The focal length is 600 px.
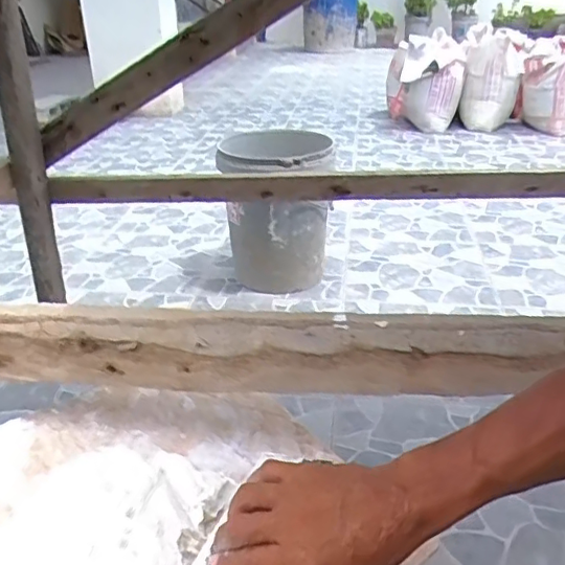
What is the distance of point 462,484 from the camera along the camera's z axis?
0.374m

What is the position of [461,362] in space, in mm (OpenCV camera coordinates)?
(158, 70, 525)

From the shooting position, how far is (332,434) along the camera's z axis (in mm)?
1086

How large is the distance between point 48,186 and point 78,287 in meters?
0.418

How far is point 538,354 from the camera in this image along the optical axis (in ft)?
1.687

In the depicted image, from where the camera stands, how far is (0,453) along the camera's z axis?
57.8cm

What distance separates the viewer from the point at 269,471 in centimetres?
43.8

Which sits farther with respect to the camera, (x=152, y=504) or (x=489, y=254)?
(x=489, y=254)

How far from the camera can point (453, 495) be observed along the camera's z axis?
0.372m

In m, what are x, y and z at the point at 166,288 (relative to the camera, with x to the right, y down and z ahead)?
(-0.311, 0.015, 1.605)

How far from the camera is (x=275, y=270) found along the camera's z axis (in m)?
1.582

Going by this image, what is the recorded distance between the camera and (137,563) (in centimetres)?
45.9

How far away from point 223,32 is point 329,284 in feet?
2.346

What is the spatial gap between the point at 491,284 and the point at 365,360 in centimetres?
114.5

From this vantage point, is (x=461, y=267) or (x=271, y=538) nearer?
(x=271, y=538)

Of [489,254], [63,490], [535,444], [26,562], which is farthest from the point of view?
[489,254]

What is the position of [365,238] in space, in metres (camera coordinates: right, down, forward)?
(0.258, -0.138, 1.852)

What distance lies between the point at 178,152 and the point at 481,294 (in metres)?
1.741

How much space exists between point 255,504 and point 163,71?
2.873 feet

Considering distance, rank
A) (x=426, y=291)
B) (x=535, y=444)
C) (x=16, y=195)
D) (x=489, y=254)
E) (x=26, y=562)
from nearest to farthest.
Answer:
(x=535, y=444)
(x=26, y=562)
(x=16, y=195)
(x=426, y=291)
(x=489, y=254)

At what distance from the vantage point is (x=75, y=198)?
48.26 inches

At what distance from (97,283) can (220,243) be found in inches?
16.79

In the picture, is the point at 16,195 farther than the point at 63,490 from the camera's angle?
Yes
